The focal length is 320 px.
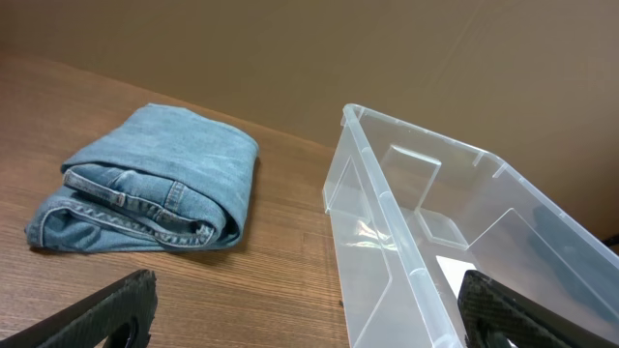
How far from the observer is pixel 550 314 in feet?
0.219

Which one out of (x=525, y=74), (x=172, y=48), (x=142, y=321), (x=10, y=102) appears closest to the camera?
(x=142, y=321)

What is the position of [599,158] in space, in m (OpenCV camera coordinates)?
(0.622, -0.036, 0.671)

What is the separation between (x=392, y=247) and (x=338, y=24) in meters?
0.420

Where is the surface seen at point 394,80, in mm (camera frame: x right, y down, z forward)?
(149, -170, 566)

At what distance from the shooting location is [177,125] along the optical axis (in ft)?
1.358

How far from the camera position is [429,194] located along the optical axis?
529mm

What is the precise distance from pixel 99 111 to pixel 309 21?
345 millimetres

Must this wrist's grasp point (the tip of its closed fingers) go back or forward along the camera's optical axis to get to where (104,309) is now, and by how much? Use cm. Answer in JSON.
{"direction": "back", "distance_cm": 2.3}

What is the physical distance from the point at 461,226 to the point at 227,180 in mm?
401

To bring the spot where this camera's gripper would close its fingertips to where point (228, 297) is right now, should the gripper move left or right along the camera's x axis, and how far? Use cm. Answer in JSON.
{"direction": "left", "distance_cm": 7.2}

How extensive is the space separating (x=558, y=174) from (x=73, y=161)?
2.855 ft

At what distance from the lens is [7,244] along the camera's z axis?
0.810 ft

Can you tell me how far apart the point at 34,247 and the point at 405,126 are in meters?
0.440

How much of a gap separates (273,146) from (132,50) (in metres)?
0.284

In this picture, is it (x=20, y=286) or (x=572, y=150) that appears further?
(x=572, y=150)

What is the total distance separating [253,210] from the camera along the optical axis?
1.273 feet

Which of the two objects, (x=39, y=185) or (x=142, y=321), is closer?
(x=142, y=321)

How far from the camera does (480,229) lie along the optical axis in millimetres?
487

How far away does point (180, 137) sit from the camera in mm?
389

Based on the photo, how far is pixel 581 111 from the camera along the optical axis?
2.005 ft

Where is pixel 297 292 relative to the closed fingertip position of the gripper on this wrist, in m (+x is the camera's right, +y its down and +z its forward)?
(-0.013, 0.082, 0.212)

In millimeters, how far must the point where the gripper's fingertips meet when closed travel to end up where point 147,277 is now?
47

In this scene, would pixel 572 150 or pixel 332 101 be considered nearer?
pixel 332 101

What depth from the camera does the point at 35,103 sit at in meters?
0.408

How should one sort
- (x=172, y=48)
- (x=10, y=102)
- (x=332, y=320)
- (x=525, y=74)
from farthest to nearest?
(x=525, y=74)
(x=172, y=48)
(x=10, y=102)
(x=332, y=320)

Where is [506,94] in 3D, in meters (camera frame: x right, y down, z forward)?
(0.367, -0.152, 0.587)
